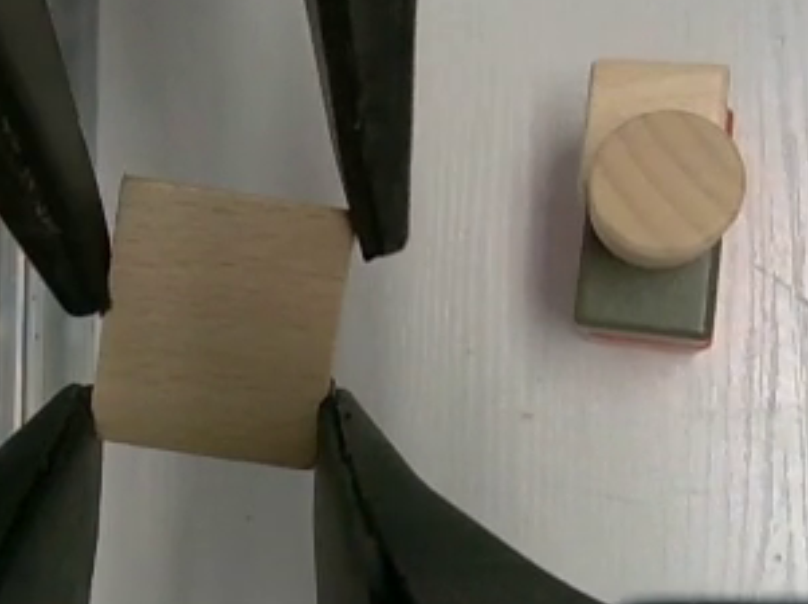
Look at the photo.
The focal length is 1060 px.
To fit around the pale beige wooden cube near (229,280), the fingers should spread 2.8 centimetres.
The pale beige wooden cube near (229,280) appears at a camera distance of 13.4 centimetres.
